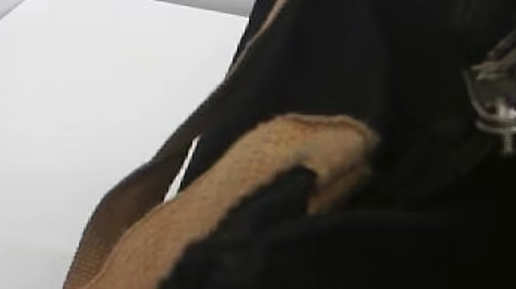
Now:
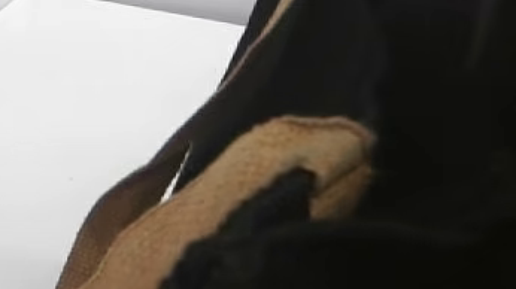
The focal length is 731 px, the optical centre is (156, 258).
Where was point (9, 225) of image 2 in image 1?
[27, 218]
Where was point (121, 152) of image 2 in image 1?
[139, 147]
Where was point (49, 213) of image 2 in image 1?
[67, 207]
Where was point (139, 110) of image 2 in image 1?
[157, 106]
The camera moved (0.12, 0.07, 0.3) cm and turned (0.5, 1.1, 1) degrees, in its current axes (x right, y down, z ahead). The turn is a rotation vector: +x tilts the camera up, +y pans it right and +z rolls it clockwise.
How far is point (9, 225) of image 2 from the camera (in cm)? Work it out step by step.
In image 1: (27, 218)
Lens distortion: small
With the camera's turn undone = (27, 218) rotated by (-0.5, -1.1, -1) degrees = (12, 227)
Disparity in x = 12 − 9 = 3 px, too small to triangulate
Depth by eye ≈ 37.7 cm
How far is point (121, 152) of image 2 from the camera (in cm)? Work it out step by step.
In image 1: (139, 147)
Lens distortion: small
With the camera's turn undone = (139, 147) rotated by (-0.5, -1.1, -1) degrees = (123, 154)
Disparity in x = 123 − 121 = 2 px, too small to triangulate
Depth by eye ≈ 45.8 cm
